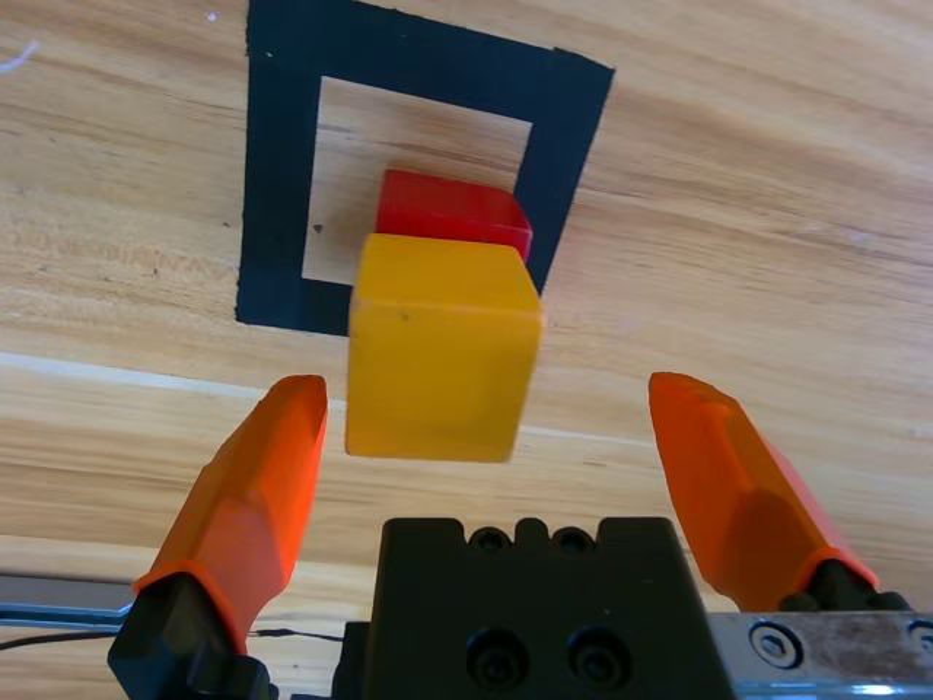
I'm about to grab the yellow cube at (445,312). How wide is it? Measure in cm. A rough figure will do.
4cm.

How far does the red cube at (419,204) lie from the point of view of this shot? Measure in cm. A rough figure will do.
15cm.

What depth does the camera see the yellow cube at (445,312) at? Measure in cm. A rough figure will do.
11cm.

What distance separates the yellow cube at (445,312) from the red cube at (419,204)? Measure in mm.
49mm.

